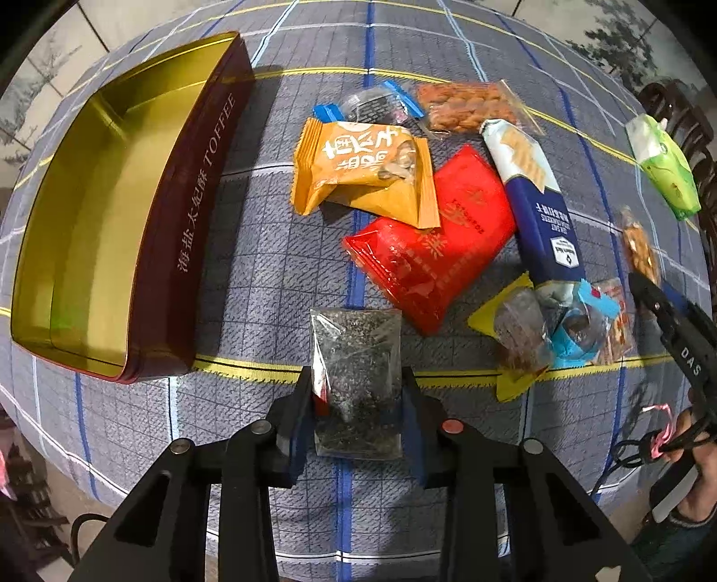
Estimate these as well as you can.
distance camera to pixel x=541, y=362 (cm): 11.2
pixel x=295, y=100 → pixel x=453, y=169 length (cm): 12.0
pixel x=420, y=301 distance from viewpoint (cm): 12.6
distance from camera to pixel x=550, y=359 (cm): 11.5
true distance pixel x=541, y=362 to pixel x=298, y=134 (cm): 18.6
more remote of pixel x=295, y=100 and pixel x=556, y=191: pixel x=295, y=100
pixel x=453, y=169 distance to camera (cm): 13.1
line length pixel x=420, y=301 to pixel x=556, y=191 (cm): 11.8
